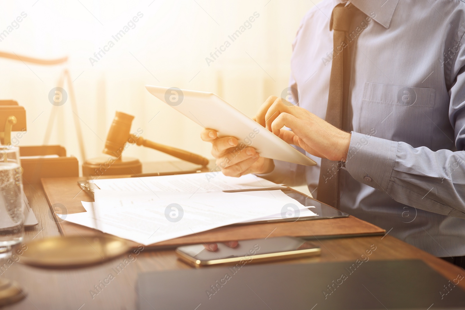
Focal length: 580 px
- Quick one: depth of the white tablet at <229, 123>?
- 73.6 cm.
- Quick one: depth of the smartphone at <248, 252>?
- 55.2 cm.
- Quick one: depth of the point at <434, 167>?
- 73.0 cm.
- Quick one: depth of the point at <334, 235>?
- 59.6 cm.
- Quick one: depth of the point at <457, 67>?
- 79.1 cm.
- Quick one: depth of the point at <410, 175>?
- 73.4 cm.
